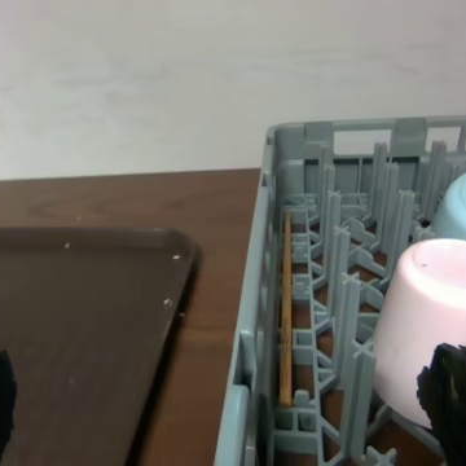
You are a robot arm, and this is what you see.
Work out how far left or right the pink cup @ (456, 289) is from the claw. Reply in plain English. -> Around 11.6 centimetres to the right.
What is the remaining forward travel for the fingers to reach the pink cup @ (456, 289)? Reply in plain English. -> About 9.9 centimetres along the axis.
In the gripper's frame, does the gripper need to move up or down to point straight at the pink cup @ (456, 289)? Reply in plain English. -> It's down in the gripper's frame.
